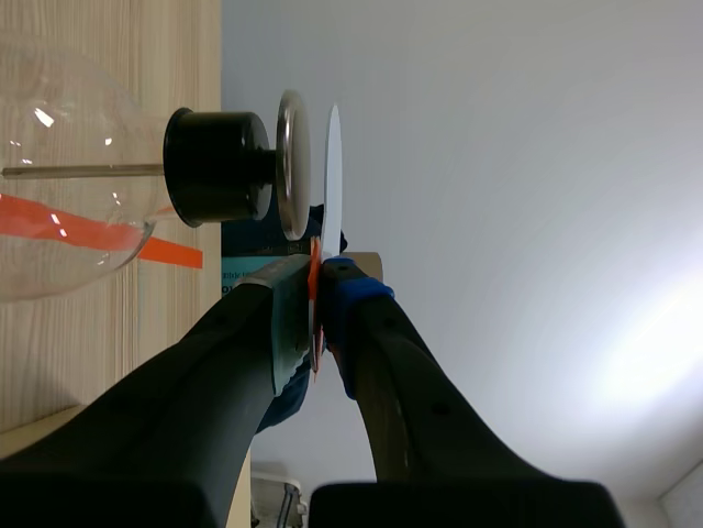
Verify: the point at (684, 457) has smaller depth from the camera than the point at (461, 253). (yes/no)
no
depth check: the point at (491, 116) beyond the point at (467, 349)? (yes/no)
no
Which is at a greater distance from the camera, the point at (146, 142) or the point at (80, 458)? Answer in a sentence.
Given the point at (146, 142) and the point at (80, 458), the farther one from the lens is the point at (146, 142).
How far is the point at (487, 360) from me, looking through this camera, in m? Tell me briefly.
The point at (487, 360) is at a depth of 1.461 metres.
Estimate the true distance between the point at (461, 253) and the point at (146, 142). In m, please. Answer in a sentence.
The estimated distance from the point at (146, 142) to the point at (461, 253) is 1.102 metres.
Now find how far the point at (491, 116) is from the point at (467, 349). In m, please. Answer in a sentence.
From the point at (467, 349) to the point at (491, 116) it is 0.774 metres.
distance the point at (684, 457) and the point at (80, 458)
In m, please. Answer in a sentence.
The straight-line distance between the point at (684, 457) and the point at (80, 458) is 2.483 metres.
